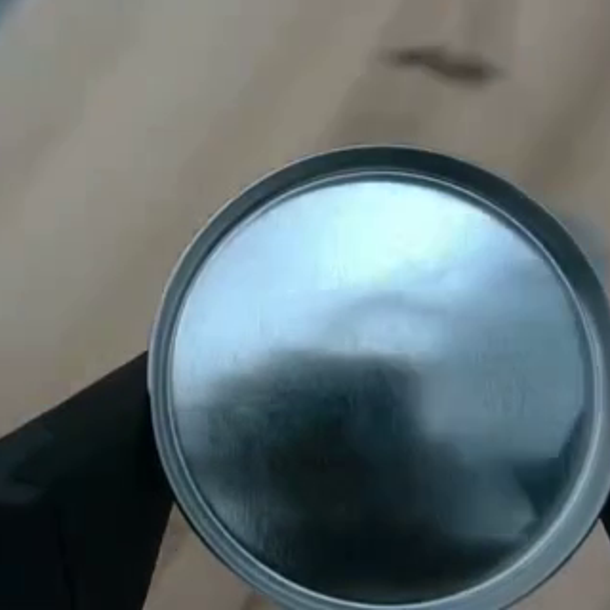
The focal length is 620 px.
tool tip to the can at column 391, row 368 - 21 mm
